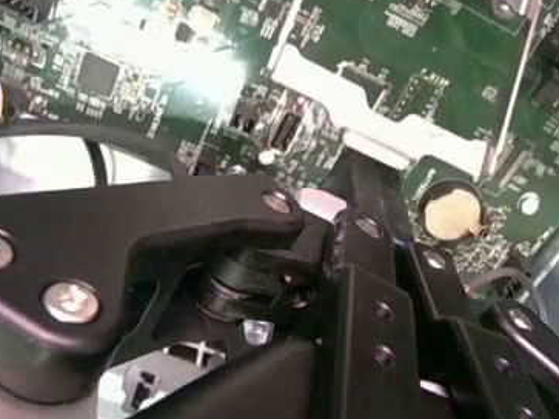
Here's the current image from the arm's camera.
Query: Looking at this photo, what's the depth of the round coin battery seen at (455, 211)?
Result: Estimated at 206 millimeters.
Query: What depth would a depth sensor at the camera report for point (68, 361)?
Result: Somewhere near 67 millimeters.
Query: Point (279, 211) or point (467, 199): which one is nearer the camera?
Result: That would be point (279, 211).
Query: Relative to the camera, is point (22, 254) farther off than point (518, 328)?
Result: nope
